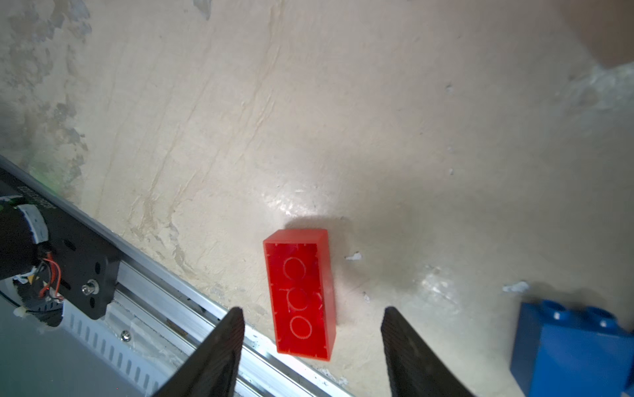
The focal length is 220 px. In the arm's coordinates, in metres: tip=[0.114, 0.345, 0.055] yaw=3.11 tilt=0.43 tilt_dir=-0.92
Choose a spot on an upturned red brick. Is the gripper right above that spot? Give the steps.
Upturned red brick: pixel (300, 275)
Where the gripper would land: (328, 291)
Offset right in the image ≈ -0.015 m
Offset up in the image ≈ 0.008 m
Image right, in the arm's axes = (cos(yaw), sin(yaw)) = (cos(3.11), sin(3.11)) = (-1.000, 0.032)
Image up, in the arm's axes = (-sin(yaw), cos(yaw)) = (-0.032, -1.000)
Move = offset right × image right + offset up × image up = -0.015 × (-1.000, 0.032) + 0.008 × (-0.032, -1.000) = (0.015, -0.008) m
New position = tip + move = (0.114, 0.345) + (0.015, -0.008) = (0.129, 0.337) m
Distance to move = √(0.015² + (-0.008)²) = 0.017 m
Lined up (within 0.02 m)? 0.017 < 0.02, so yes
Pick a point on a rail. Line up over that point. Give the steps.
Rail: pixel (163, 291)
Where the gripper would land: (328, 291)
Offset right in the image ≈ -0.144 m
Offset up in the image ≈ -0.035 m
Image right, in the arm's axes = (cos(yaw), sin(yaw)) = (cos(3.11), sin(3.11)) = (-1.000, 0.032)
Image up, in the arm's axes = (-sin(yaw), cos(yaw)) = (-0.032, -1.000)
Move = offset right × image right + offset up × image up = -0.144 × (-1.000, 0.032) + (-0.035) × (-0.032, -1.000) = (0.145, 0.030) m
New position = tip + move = (0.114, 0.345) + (0.145, 0.030) = (0.259, 0.375) m
Distance to move = √(0.145² + 0.030²) = 0.148 m
Lined up already (within 0.02 m)? 0.148 ≥ 0.02, so no
